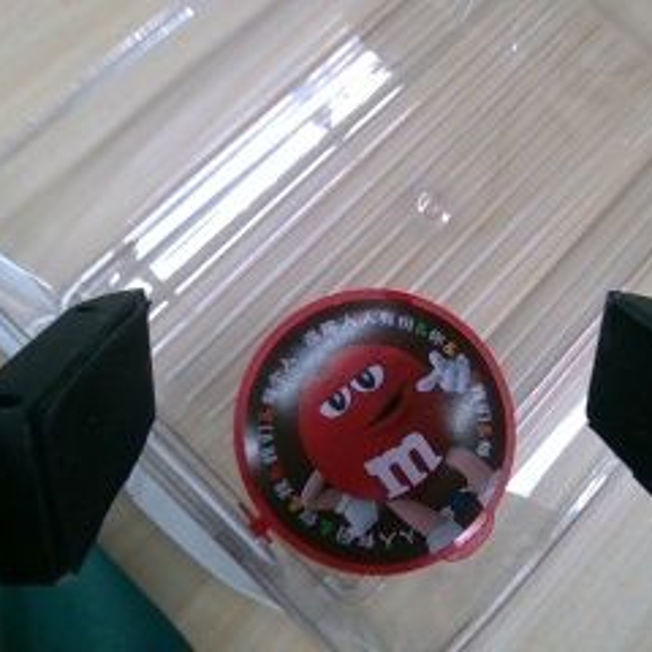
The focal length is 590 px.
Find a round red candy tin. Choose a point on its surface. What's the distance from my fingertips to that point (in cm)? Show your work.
Where the fingertips would meet: pixel (381, 365), depth ≈ 11.4 cm
Round red candy tin: pixel (376, 419), depth ≈ 13.1 cm
Ahead = object depth - fingertip depth = 13.1 - 11.4 = 1.7 cm
Right of the fingertips ≈ 0.0 cm
Down from the fingertips ≈ 1.3 cm
Total distance = √(ahead² + right² + down²) = √(1.7² + 0.0² + 1.3²) = 2.1 cm
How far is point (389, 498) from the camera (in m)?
0.13
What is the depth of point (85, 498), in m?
0.08
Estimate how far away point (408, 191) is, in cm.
23.3
